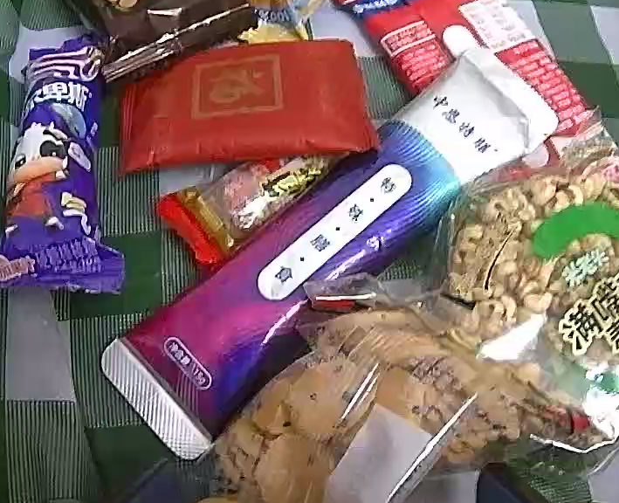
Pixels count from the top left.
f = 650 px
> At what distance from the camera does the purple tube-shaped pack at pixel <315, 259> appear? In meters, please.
0.179 m.
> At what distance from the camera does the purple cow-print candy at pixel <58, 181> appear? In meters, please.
0.154 m.
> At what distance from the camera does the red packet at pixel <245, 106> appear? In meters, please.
0.192 m.
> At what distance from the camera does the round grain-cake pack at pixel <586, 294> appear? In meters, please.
0.165 m.
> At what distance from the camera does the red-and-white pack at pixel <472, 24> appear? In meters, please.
0.219 m.
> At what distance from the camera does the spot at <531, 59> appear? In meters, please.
0.216 m.
